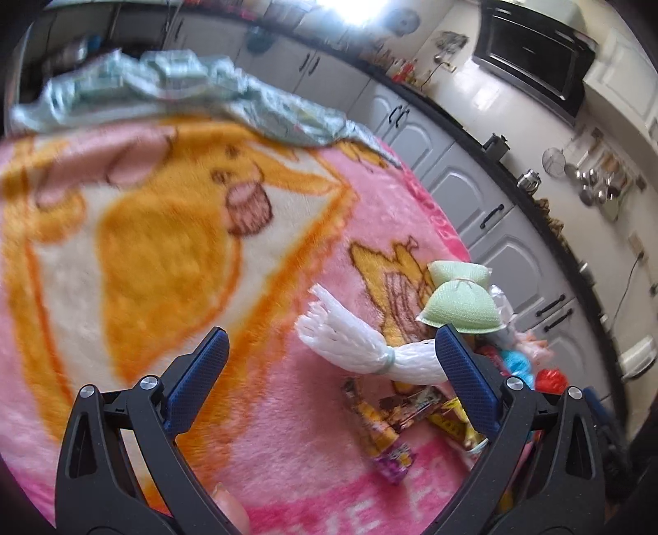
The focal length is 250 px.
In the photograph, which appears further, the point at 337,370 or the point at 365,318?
the point at 365,318

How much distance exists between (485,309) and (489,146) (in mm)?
1338

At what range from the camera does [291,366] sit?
15.7 cm

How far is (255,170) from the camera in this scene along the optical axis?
0.879 feet

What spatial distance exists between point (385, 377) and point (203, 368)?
0.14m

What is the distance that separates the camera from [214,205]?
0.21 metres

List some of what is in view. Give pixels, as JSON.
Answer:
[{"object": "green foam net", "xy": [460, 305]}, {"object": "white foam net", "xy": [361, 350]}]

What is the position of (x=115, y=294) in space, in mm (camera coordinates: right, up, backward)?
(-137, -21, -119)

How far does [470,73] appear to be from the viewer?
1.26 meters

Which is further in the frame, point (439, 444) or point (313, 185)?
point (313, 185)

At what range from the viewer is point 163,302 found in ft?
0.45

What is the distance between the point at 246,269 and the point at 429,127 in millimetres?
1189

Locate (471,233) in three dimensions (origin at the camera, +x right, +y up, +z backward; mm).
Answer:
(556, 109, -876)

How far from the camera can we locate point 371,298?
0.777 feet

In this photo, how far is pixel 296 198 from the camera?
27.2cm

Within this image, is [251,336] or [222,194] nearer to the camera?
[251,336]

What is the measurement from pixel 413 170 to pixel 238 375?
120.0cm

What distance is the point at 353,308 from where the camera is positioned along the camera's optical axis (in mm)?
217
